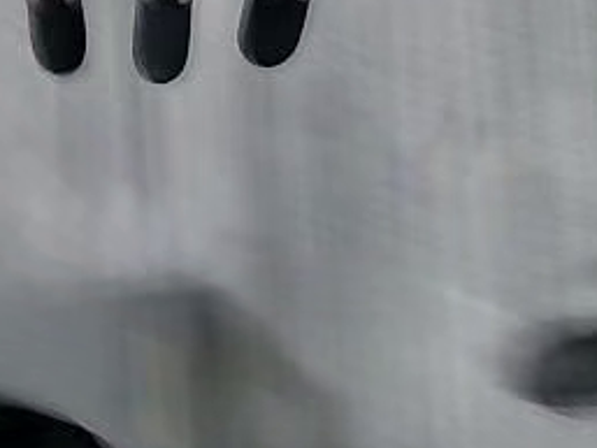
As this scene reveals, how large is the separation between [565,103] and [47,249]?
0.506 m

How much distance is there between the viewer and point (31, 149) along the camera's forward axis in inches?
30.75

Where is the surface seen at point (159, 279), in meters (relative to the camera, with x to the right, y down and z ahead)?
(-0.140, 0.057, 0.737)

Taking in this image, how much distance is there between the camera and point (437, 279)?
27.05 inches

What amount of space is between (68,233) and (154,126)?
0.151 metres

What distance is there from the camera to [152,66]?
16.6 cm

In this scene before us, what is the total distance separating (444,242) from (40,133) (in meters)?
0.428

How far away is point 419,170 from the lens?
694mm

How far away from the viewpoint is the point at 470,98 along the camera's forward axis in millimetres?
689

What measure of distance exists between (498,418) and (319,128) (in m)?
0.293

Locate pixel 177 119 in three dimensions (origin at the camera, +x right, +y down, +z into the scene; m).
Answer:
(-0.121, -0.106, 0.740)

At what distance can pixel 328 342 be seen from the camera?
0.704 m

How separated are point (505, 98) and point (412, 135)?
76 millimetres

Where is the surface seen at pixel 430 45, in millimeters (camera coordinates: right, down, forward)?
(108, -155, 697)

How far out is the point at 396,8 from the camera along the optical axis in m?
0.703

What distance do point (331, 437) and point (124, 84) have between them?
0.406 meters

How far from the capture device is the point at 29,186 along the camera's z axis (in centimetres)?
78.2

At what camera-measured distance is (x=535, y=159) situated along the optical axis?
678 mm
